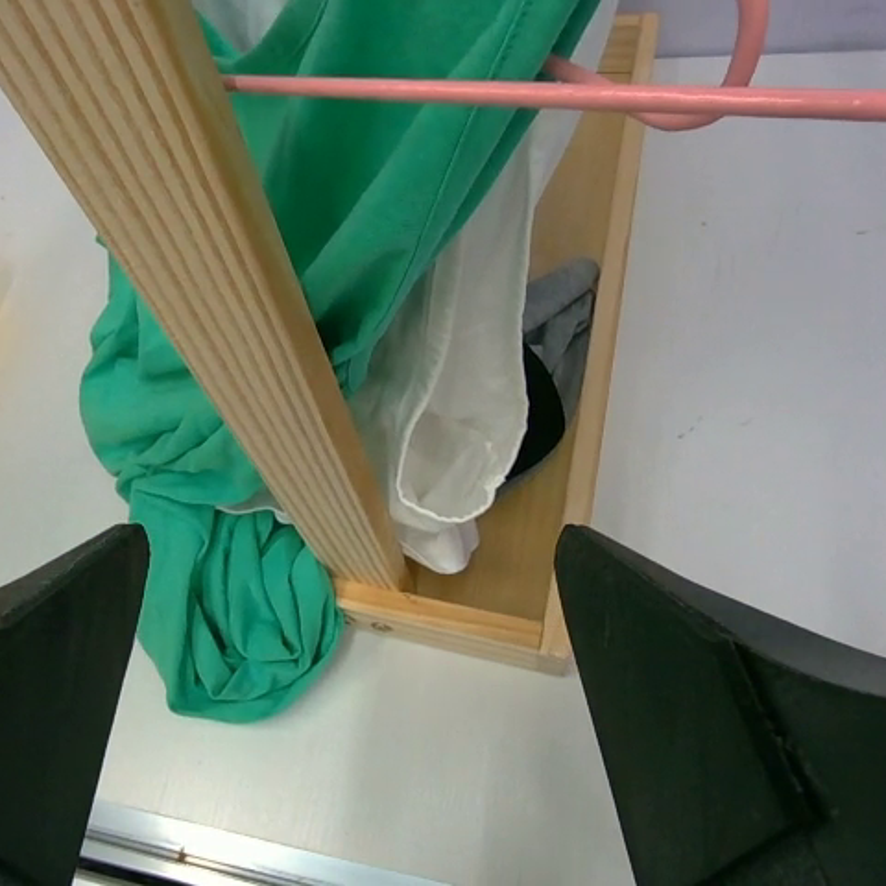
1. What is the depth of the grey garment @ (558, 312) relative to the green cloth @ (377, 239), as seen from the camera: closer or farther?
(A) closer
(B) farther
(B)
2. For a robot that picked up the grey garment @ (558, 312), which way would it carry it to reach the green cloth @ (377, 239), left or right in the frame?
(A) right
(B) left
(B)
